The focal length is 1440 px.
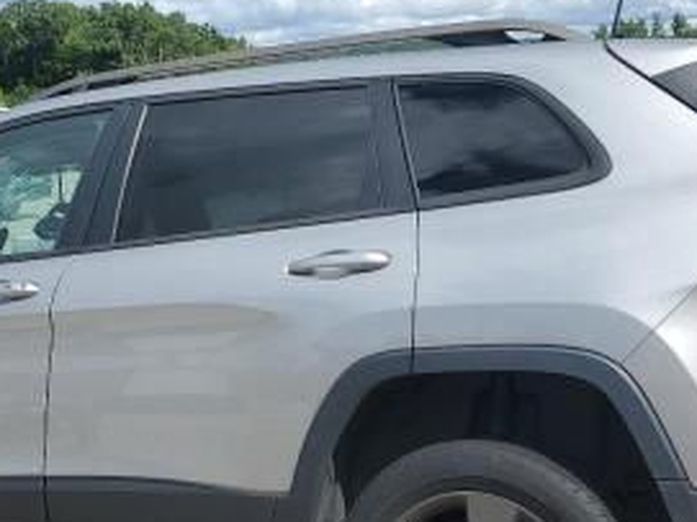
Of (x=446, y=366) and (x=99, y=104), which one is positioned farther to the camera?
(x=99, y=104)

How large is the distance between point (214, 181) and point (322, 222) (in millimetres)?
403

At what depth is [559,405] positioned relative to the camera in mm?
3694

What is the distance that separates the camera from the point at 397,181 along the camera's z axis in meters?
3.77

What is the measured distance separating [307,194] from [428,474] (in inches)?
33.2

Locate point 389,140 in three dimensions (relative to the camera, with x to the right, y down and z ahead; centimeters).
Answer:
(11, -32, 383)

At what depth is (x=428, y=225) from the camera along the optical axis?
3.66m

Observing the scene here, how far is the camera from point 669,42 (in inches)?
154

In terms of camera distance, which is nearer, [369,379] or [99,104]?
[369,379]

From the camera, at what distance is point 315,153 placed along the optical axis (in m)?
3.92

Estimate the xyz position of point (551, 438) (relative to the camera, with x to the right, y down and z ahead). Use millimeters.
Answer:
(524, 460, 3744)

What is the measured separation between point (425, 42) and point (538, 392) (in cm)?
107

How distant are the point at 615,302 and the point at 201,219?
3.96ft

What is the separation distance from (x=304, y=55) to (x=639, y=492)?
155 cm

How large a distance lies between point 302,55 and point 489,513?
58.4 inches

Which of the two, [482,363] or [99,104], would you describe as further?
[99,104]

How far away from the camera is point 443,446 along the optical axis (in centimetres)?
357

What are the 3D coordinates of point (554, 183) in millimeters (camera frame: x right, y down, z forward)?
(501, -186, 3598)

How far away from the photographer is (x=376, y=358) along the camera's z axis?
3584 mm

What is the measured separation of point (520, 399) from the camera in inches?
146

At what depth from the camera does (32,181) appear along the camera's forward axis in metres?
4.38
